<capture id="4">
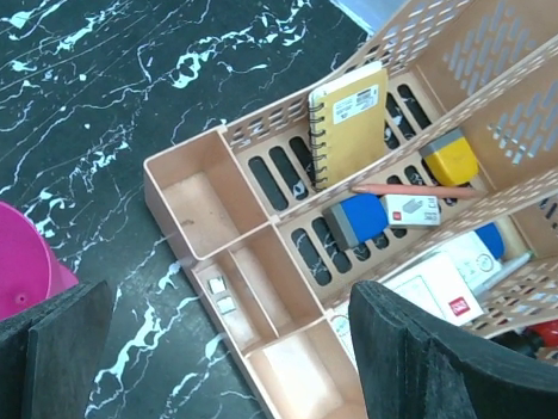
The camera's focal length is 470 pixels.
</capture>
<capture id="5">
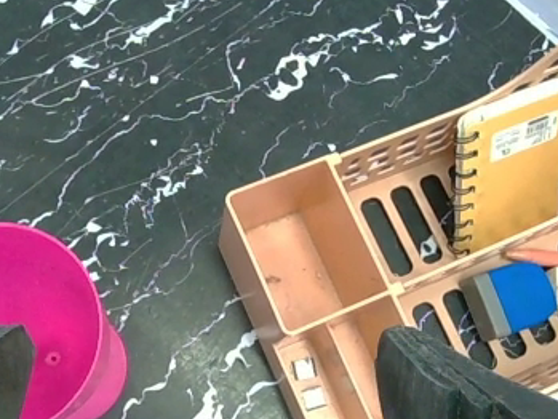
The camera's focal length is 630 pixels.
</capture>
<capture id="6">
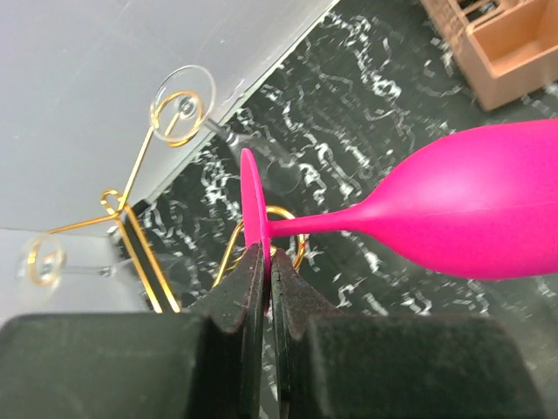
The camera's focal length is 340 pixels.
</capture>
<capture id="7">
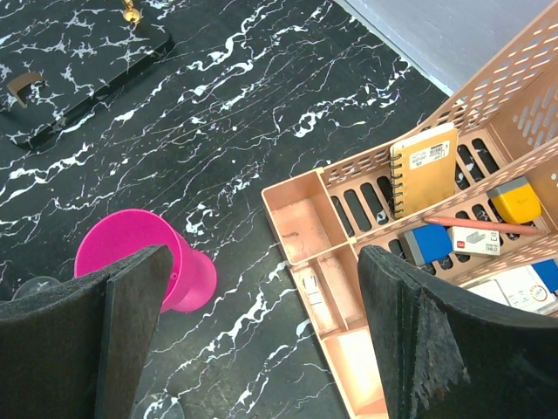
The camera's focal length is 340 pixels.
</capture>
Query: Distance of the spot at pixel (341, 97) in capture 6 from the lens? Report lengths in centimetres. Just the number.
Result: 53.1
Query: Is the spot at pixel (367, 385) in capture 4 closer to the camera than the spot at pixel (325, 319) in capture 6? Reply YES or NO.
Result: NO
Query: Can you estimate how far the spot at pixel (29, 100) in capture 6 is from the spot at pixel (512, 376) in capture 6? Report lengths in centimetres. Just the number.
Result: 56.9
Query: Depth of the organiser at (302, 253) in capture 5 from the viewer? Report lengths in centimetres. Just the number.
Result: 42.5
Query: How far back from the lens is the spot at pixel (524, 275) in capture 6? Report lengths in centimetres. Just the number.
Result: 15.5
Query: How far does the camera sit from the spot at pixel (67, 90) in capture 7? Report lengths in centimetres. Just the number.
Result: 46.6
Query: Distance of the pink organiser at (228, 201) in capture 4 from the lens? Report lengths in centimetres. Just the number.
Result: 40.9
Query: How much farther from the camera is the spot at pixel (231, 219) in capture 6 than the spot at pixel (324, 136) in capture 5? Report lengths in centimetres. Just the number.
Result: 12.5
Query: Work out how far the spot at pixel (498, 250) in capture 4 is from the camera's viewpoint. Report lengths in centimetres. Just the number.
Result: 46.5
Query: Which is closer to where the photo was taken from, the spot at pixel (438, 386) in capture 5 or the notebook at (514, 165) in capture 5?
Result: spot at pixel (438, 386) in capture 5
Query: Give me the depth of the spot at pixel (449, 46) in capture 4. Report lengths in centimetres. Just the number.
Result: 46.5
